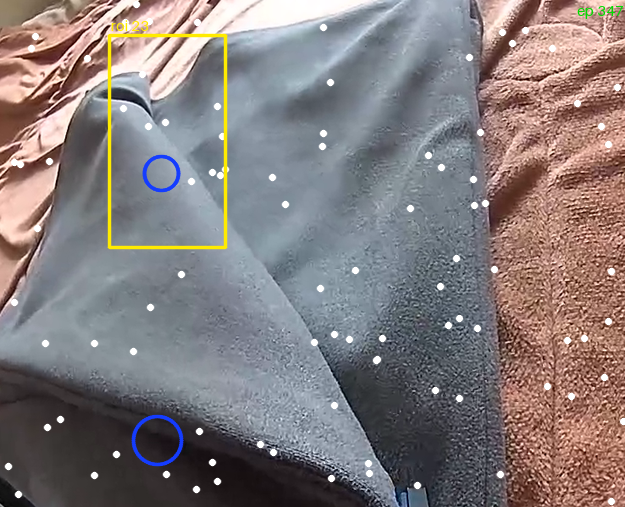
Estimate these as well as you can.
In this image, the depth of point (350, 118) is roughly 246 millimetres.
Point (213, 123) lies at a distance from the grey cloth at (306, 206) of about 117 millimetres.
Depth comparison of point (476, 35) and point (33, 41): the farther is point (33, 41).
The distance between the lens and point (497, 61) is 248 millimetres.
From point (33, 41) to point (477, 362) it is 1210 millimetres.
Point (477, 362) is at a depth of 147 millimetres.
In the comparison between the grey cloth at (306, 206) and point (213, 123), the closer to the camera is the grey cloth at (306, 206).
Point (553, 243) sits 179 millimetres from the camera.
